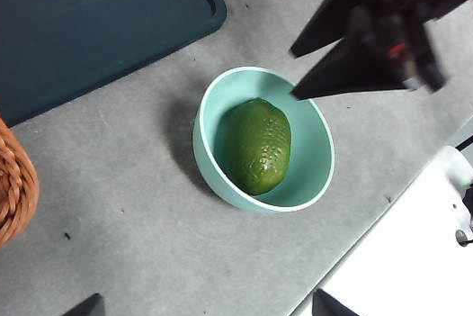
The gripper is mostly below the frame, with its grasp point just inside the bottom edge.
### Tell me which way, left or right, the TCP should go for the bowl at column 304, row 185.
Right.

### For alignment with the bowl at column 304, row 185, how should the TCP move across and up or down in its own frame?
Right: 76 millimeters, down: 32 millimeters.

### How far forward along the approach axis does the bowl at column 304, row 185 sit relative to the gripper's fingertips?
214 millimeters.

